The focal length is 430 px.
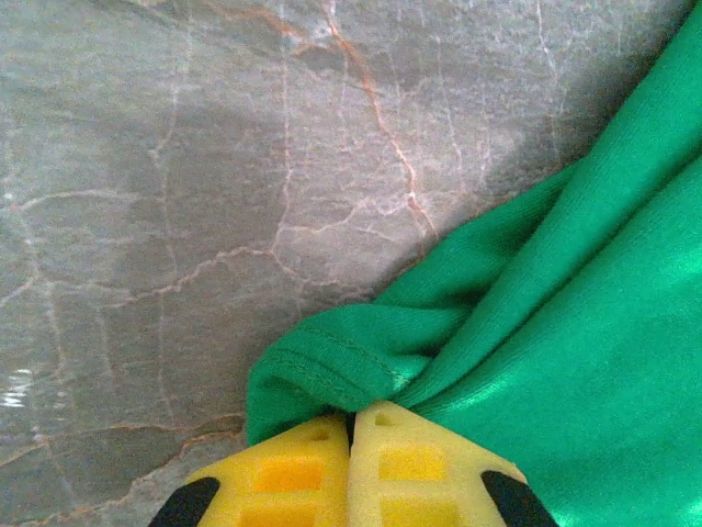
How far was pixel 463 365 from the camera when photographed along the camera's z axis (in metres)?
0.091

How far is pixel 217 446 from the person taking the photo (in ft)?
0.298

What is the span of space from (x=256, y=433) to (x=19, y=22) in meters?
0.080

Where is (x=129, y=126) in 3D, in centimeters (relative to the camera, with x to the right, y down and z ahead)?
(-3.7, -2.4, 7.3)

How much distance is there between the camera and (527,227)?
96 millimetres

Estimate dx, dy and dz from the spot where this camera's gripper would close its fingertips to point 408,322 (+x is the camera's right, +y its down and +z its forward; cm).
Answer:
(1.2, -2.3, -0.4)

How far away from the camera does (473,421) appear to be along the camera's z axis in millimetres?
97

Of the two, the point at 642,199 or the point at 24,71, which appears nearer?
the point at 24,71

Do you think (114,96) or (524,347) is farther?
(524,347)

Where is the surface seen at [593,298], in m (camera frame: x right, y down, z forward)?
(0.056, 0.007, 0.096)

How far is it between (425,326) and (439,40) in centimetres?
5.9

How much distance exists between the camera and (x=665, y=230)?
9.5cm

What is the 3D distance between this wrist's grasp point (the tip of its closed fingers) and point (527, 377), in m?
0.041

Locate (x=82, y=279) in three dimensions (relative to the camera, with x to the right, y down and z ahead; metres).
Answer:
(-0.047, 0.003, 0.076)

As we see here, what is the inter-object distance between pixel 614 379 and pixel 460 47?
0.091m

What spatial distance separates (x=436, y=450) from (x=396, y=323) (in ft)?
0.087

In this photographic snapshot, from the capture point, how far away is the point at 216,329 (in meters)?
0.086

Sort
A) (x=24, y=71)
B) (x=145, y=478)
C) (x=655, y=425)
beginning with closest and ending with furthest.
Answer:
1. (x=24, y=71)
2. (x=145, y=478)
3. (x=655, y=425)

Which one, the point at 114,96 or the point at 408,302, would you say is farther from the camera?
the point at 408,302

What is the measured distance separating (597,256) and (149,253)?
0.094 meters

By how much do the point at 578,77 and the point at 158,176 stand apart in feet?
0.307

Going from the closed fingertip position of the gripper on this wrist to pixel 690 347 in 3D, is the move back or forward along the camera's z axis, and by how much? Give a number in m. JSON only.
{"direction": "forward", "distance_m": 0.021}

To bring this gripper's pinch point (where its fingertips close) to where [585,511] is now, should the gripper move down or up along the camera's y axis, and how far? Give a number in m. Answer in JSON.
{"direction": "down", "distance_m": 0.033}

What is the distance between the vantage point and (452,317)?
0.093 m

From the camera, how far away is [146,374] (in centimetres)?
8.3

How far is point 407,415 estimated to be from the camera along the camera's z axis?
0.084m

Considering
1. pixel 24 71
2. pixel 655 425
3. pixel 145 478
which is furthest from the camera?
pixel 655 425
